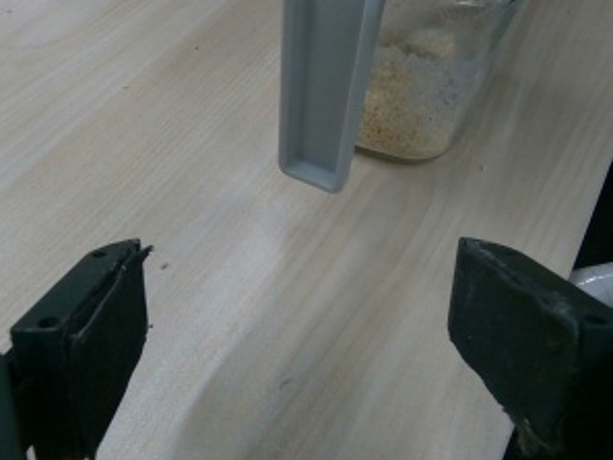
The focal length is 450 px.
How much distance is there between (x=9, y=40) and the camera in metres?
0.214

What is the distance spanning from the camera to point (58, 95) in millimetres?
193

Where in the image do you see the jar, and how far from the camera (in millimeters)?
[434,79], 145 millimeters

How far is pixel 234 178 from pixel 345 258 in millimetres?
54

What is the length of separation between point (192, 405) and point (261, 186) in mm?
82

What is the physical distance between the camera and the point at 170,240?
0.157 m

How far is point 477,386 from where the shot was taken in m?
0.136

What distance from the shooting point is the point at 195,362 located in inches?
5.30

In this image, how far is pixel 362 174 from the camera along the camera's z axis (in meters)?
0.176

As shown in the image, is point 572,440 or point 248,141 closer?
point 572,440

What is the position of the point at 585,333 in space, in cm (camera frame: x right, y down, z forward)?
(4.0, 1.5, 6.9)

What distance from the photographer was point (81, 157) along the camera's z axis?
6.88 inches

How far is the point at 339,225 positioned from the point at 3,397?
0.402 ft

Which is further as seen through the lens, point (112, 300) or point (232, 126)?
point (232, 126)

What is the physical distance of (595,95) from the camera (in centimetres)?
20.5

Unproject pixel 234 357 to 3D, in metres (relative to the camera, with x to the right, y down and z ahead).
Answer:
(-0.022, 0.039, 0.136)

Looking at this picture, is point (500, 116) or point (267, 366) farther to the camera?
point (500, 116)
